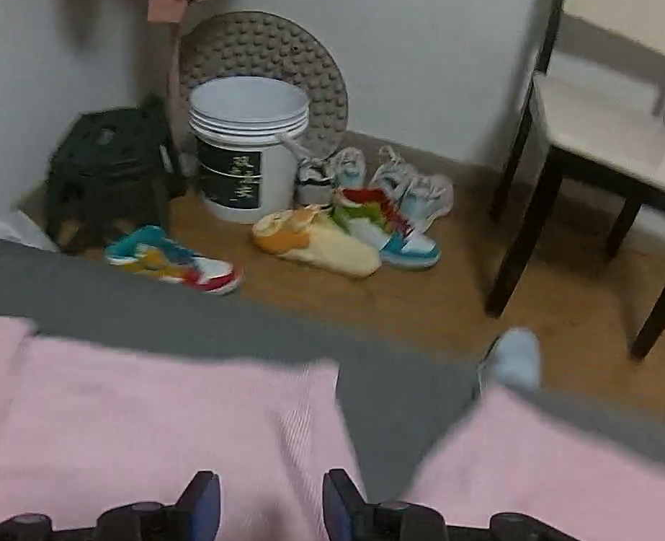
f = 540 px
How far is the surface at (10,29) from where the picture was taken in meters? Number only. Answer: 0.832
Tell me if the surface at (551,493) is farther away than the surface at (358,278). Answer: Nope
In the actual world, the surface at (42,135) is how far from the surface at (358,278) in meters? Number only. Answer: 0.744
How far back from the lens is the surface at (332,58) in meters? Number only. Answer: 1.286
